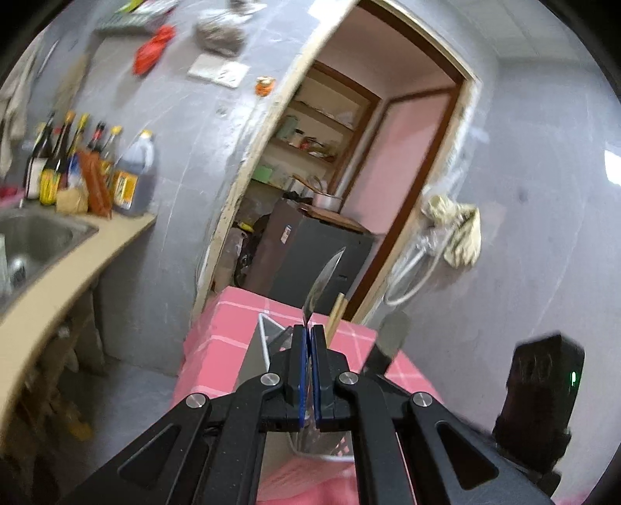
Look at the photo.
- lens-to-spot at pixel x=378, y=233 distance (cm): 140.7
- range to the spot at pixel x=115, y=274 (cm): 66.7
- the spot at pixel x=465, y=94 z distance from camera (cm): 71.8
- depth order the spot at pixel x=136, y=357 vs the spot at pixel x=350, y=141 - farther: spot at pixel x=350, y=141
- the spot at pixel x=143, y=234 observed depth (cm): 65.0
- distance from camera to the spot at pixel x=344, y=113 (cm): 178.6
